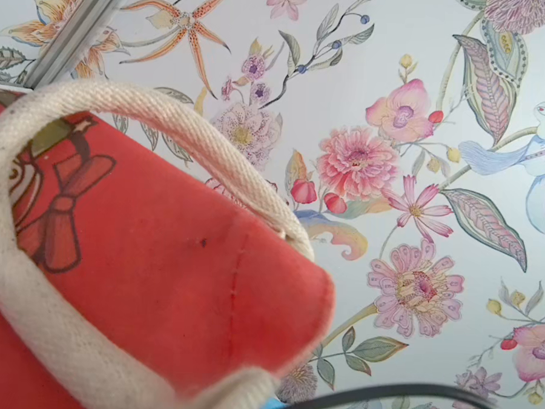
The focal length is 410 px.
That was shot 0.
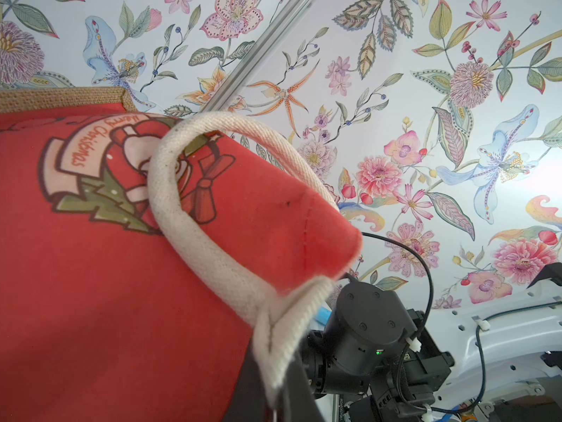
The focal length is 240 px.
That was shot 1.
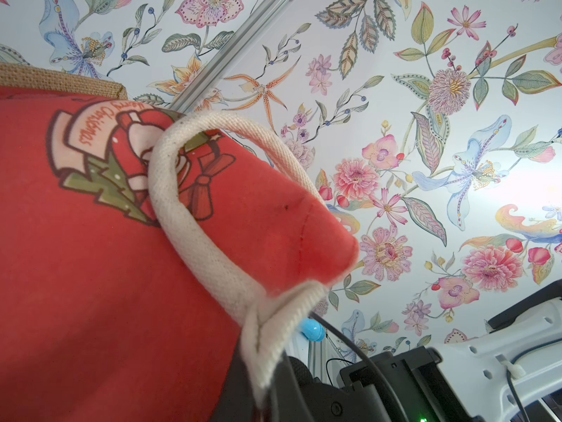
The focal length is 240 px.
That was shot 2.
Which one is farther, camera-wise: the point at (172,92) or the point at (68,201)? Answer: point at (172,92)
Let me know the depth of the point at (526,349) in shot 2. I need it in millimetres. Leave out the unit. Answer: 228
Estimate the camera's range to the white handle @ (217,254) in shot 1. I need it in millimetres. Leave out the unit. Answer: 112
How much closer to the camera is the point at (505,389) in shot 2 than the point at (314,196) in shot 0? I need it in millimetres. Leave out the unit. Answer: 522
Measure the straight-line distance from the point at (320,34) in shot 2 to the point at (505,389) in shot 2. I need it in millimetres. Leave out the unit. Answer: 718
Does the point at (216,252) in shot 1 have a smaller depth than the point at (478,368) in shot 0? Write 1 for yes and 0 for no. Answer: 1
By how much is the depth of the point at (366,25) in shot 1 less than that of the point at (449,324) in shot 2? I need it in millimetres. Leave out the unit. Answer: 105
